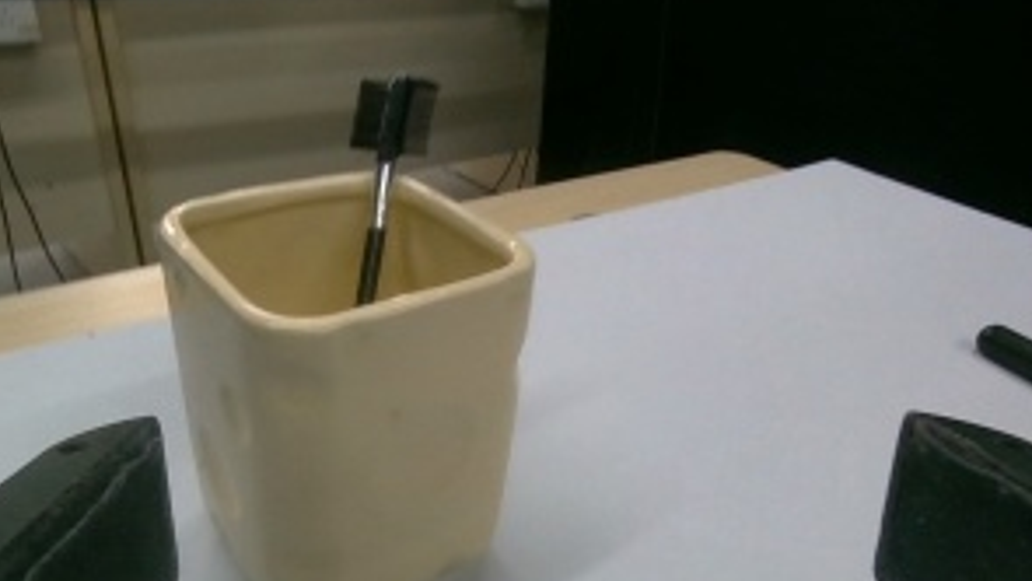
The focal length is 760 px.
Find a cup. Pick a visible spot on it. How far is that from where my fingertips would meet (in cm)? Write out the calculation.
Where the fingertips would meet: pixel (513, 445), depth ≈ 11.4 cm
Cup: pixel (348, 404), depth ≈ 17.7 cm
Ahead = object depth − fingertip depth = 17.7 − 11.4 = 6.3 cm
Right of the fingertips ≈ -3.3 cm
Down from the fingertips ≈ -0.5 cm
Total distance = √(ahead² + right² + down²) = √(6.3² + (-3.3)² + (-0.5)²) = 7.1 cm
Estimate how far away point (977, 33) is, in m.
0.935
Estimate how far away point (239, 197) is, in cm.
21.8
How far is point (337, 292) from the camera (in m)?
0.250
